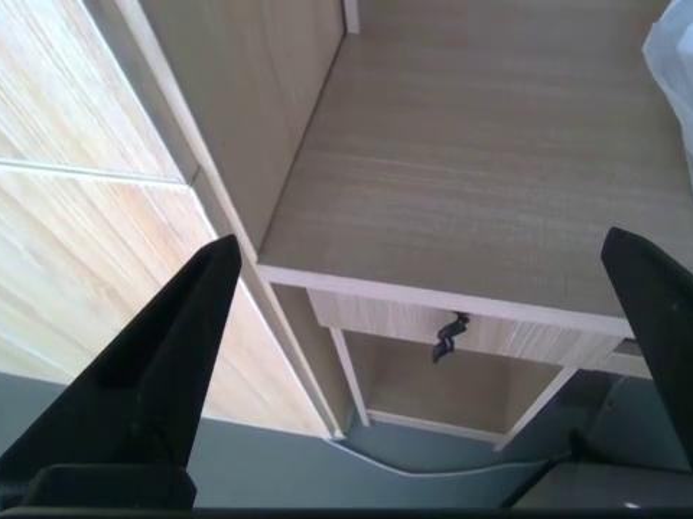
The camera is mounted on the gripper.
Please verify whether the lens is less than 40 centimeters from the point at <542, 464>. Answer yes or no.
No.
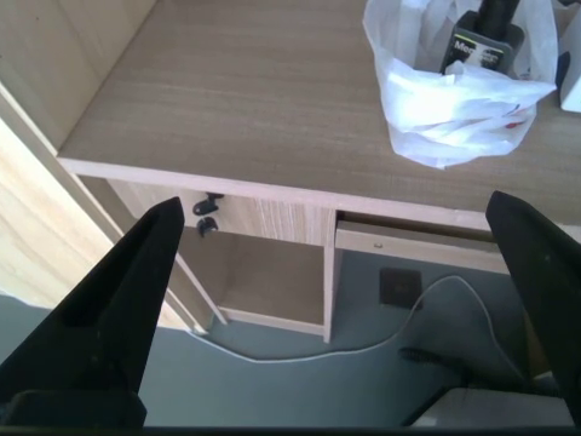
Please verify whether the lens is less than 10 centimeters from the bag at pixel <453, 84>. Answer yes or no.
No.
